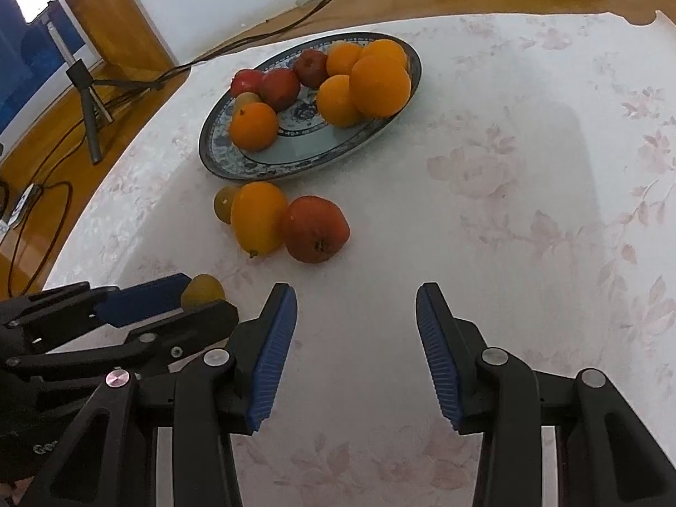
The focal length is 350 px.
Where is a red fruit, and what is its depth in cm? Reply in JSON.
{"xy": [316, 228], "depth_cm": 15.4}
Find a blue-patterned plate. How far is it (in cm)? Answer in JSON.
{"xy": [306, 142], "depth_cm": 22.5}
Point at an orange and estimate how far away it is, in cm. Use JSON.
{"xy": [253, 122], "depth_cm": 21.6}
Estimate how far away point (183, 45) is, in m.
0.46
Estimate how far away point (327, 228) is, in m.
0.15
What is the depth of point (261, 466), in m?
0.11
